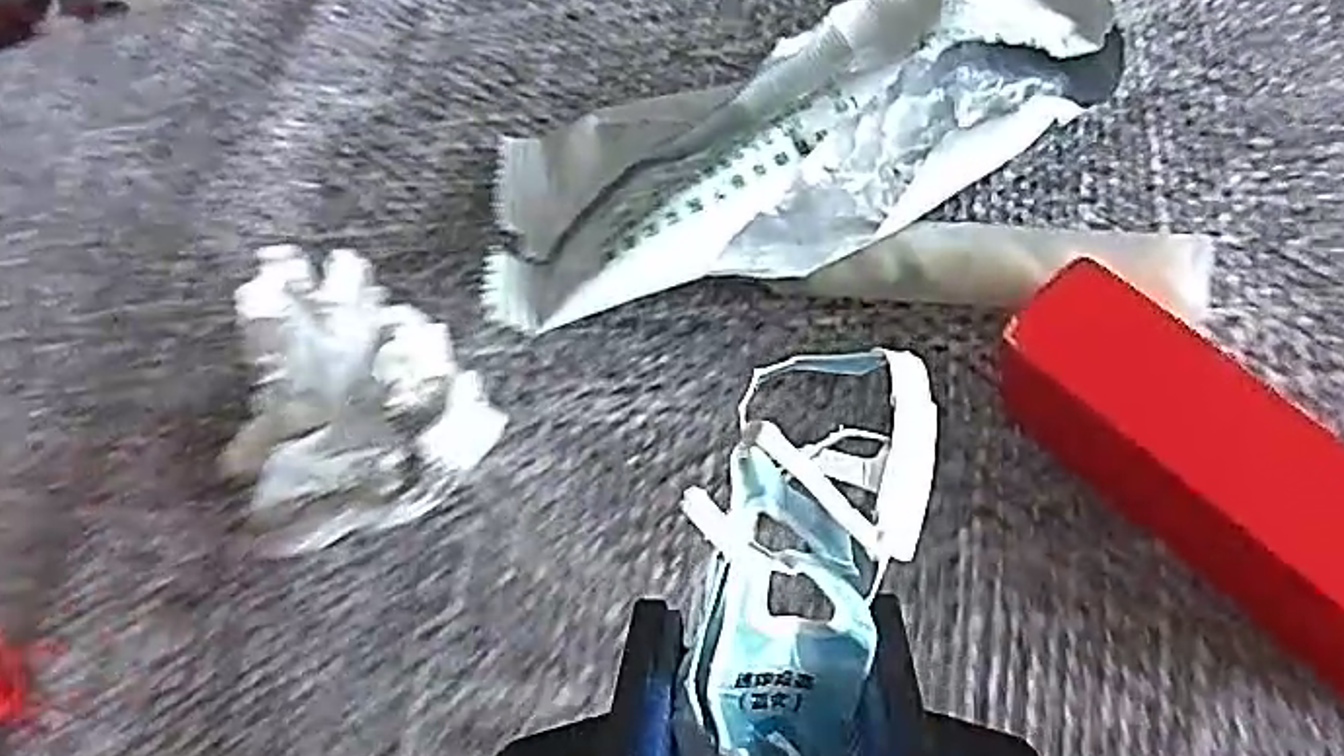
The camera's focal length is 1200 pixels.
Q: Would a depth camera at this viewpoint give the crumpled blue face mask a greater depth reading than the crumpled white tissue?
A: No.
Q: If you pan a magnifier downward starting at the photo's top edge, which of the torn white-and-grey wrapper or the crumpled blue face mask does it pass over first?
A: The torn white-and-grey wrapper.
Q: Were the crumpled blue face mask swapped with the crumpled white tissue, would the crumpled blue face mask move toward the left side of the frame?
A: Yes.
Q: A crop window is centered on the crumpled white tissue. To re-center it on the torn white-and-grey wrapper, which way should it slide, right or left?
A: Right.
